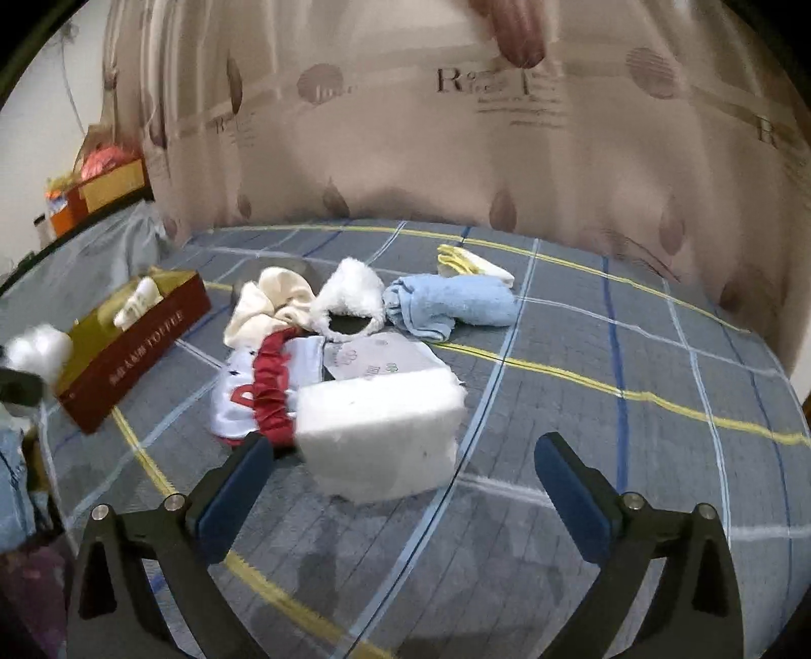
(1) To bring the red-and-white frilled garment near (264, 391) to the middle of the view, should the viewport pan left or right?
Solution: Left
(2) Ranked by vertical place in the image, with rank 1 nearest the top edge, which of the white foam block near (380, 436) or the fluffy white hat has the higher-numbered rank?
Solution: The white foam block
